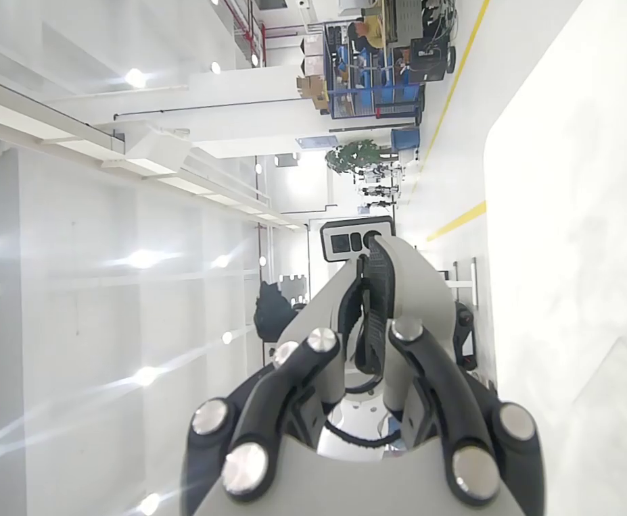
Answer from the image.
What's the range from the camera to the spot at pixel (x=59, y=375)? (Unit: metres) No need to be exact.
3.87
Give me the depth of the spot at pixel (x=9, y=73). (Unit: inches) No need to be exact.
152
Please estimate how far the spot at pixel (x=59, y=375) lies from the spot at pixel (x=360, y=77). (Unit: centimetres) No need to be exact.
543
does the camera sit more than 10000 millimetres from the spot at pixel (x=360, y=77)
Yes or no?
No
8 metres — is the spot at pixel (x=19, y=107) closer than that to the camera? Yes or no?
Yes
